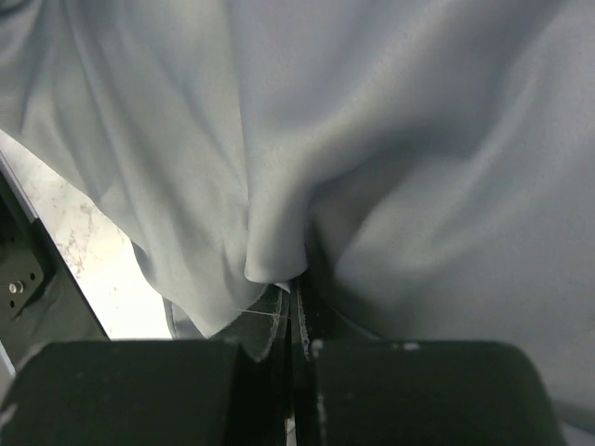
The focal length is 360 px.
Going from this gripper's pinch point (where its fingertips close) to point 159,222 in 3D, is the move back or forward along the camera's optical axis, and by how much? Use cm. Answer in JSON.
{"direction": "forward", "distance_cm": 2.1}

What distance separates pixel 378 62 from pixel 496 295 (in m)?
0.089

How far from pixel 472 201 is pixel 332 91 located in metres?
0.061

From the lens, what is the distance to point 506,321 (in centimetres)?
12.7

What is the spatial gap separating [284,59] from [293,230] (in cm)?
6.2

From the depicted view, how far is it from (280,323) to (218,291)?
0.084m

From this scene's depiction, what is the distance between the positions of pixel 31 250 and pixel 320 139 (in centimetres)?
29.3

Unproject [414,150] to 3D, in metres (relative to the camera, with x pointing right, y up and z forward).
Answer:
(0.042, 0.026, 0.127)

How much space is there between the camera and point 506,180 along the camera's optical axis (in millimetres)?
120

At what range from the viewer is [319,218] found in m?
0.140

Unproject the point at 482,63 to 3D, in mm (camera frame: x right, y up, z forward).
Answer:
(60, 51, 115)

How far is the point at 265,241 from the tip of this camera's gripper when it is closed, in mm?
24

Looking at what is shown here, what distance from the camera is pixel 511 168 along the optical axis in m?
0.119

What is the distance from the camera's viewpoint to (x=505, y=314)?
0.415 ft

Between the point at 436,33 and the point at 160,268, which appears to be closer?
the point at 436,33

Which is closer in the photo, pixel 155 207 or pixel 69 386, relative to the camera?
pixel 69 386

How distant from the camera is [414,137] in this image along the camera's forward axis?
0.124 m

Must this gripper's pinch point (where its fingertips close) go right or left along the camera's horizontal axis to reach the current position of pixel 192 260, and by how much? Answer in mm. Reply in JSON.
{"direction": "left", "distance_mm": 46}

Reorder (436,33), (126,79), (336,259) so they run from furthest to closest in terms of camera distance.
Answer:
(126,79)
(336,259)
(436,33)

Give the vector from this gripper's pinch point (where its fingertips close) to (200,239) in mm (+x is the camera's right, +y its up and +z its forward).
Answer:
(-42, 14, 17)

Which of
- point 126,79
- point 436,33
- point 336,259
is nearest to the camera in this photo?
point 436,33

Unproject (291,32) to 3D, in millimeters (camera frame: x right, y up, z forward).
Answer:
(-2, 69, 130)

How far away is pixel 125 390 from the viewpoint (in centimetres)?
3.2

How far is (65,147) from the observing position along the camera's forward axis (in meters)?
0.185

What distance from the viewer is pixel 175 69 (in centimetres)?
16.0

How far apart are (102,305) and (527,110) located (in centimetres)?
29.8

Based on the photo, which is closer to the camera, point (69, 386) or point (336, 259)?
point (69, 386)
